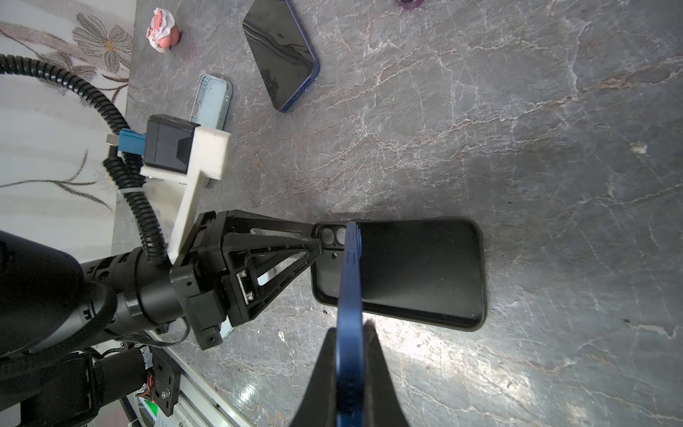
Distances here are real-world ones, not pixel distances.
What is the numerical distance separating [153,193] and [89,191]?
2.011ft

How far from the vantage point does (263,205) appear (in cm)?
29.2

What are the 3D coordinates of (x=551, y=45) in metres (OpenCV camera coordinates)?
(0.129, -0.097, 0.155)

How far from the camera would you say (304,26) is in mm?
271

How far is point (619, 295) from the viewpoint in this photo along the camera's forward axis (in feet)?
0.441

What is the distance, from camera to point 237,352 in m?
0.307

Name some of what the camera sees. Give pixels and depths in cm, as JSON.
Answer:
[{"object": "black rubber case", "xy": [421, 273], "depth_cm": 19.0}, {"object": "dark-blue slab phone", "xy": [350, 289], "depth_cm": 9.4}, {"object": "table", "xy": [425, 355], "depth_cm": 18.7}]

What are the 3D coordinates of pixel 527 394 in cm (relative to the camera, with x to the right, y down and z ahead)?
(11.2, 11.3, 15.3)

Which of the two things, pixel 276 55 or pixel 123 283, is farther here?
pixel 276 55

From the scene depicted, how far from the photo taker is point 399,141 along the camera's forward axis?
206 mm

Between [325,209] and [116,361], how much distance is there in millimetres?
426

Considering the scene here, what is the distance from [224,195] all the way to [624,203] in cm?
38.7

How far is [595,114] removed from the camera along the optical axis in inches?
5.63

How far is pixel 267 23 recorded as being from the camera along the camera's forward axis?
0.291 m

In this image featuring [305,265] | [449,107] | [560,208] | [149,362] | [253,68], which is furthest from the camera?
[149,362]

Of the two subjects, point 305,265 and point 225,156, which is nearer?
point 225,156

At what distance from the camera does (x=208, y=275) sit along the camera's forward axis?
0.559ft

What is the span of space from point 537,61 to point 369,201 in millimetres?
149
